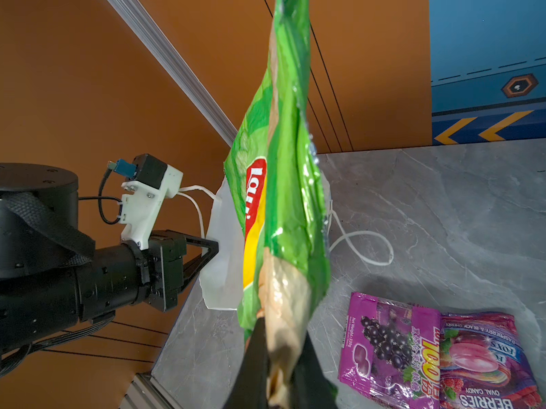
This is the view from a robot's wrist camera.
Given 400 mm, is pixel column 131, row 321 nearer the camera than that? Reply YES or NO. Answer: NO
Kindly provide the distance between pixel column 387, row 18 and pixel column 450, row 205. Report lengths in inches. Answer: roughly 14.1 in
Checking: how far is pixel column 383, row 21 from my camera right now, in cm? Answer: roughly 40.5 cm
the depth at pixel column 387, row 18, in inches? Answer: roughly 15.7 in
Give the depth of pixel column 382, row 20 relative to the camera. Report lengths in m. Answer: roughly 0.404 m
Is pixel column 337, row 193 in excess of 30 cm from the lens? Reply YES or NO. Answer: YES
